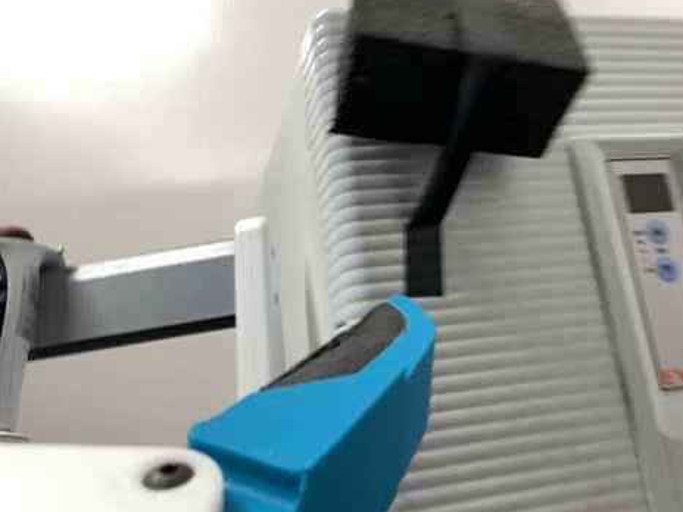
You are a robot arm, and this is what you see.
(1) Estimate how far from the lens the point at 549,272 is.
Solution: Depth: 30.3 centimeters.
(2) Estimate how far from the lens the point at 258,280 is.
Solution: Depth: 35.1 centimeters.
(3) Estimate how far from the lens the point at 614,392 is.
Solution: Depth: 29.4 centimeters.
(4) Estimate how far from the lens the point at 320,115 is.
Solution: Depth: 31.2 centimeters.
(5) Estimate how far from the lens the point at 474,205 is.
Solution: Depth: 30.5 centimeters.
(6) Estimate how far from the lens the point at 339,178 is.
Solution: Depth: 30.1 centimeters.
